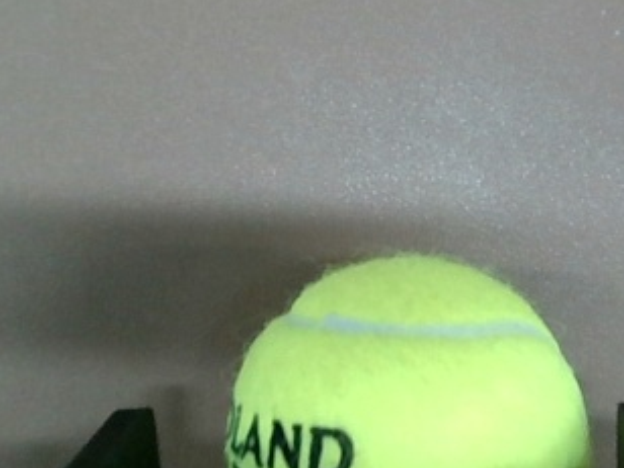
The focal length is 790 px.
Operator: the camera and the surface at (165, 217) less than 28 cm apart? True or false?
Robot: true
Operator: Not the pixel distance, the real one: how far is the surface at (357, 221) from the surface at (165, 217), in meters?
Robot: Approximately 0.043 m.
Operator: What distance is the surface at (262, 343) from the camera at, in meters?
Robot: The surface at (262, 343) sits about 0.147 m away.
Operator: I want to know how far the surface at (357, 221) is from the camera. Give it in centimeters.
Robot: It's about 18.2 cm away.
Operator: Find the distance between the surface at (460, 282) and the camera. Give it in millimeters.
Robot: It's roughly 140 mm from the lens.
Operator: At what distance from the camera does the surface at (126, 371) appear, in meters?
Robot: Roughly 0.185 m from the viewpoint.
